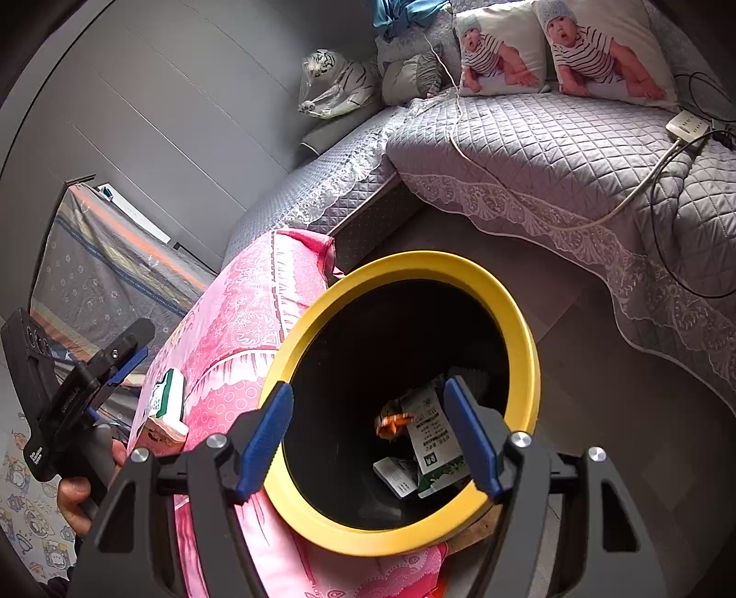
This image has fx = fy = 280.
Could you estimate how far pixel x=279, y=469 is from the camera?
approx. 22.9 centimeters
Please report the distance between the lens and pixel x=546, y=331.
approx. 63.9 centimeters
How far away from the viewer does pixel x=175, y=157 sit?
approx. 137.4 centimeters
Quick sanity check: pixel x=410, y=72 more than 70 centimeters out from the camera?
yes
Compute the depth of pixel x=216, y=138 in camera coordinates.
approx. 143.3 centimeters
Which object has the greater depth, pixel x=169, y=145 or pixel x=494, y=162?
pixel x=169, y=145
